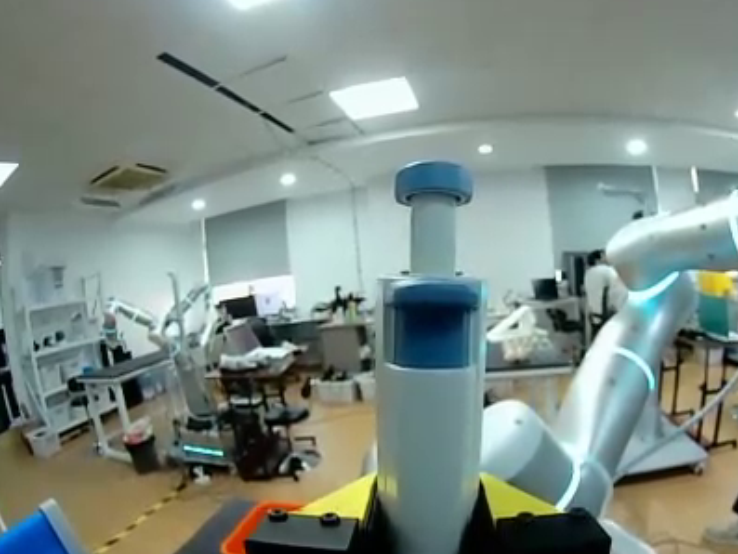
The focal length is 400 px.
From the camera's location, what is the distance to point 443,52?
229.3cm

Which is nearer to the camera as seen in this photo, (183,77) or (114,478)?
(183,77)

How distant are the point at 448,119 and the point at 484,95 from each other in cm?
58.4

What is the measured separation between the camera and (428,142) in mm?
3939

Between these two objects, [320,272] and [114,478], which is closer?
[114,478]

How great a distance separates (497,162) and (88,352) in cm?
569.6

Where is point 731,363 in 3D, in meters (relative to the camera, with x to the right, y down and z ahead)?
(3.985, 0.808, 2.927)

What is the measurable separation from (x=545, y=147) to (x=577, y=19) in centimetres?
246.8

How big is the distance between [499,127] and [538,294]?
7.283ft

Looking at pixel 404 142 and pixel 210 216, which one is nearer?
pixel 404 142

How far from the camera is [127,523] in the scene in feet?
5.588

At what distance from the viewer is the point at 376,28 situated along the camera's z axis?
1.986m

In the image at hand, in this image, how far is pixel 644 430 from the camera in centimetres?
181.0

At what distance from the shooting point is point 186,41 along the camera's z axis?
1750mm

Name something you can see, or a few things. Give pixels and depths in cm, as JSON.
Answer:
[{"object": "pipette", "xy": [428, 484], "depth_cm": 8.1}]

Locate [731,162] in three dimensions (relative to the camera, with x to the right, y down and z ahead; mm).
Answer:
(4818, -1860, 3560)

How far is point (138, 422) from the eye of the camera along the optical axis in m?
2.612

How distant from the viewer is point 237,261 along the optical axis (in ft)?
19.503
